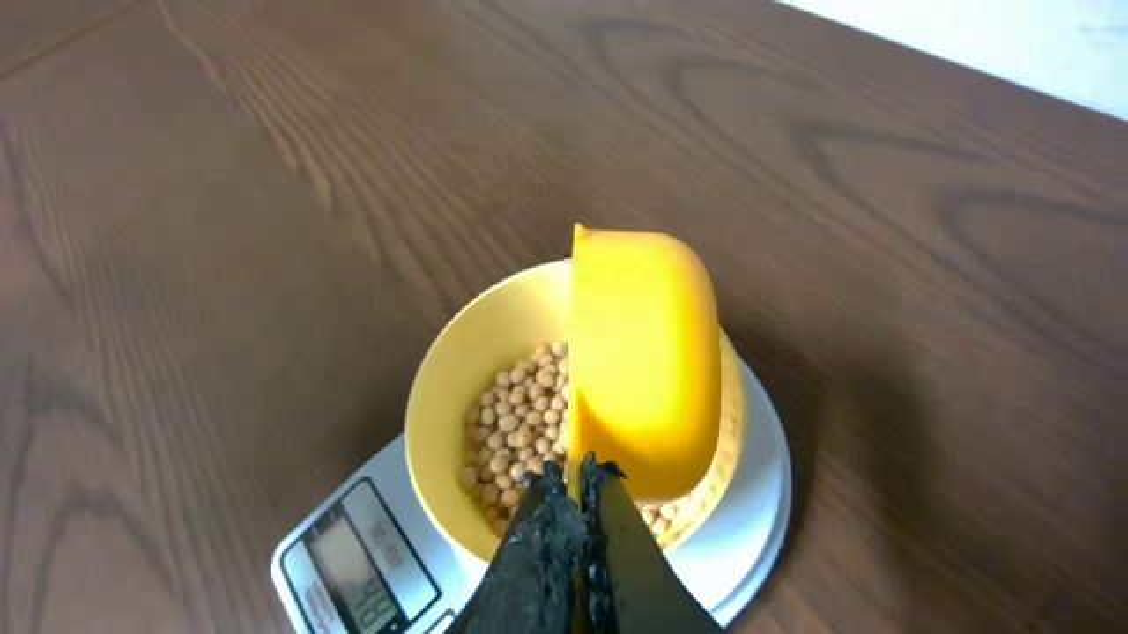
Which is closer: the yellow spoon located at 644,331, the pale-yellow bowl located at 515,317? the yellow spoon
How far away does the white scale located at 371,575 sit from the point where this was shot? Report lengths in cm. 24.4 cm
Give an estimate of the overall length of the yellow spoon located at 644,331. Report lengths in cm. 5.5 cm
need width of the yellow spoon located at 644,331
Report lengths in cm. 3.1 cm
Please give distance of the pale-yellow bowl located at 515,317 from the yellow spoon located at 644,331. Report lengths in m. 0.130 m
